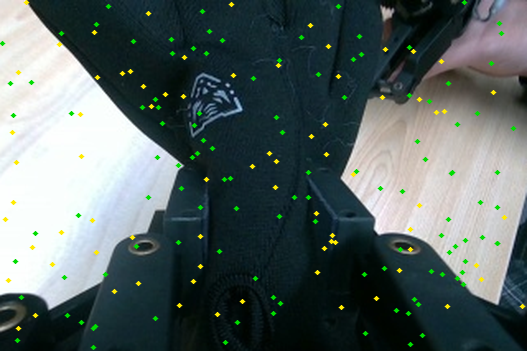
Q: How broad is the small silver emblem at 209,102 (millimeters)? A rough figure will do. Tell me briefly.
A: Best guess: 14 mm.
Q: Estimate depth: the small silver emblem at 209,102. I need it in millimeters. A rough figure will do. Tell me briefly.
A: 100 mm, roughly.
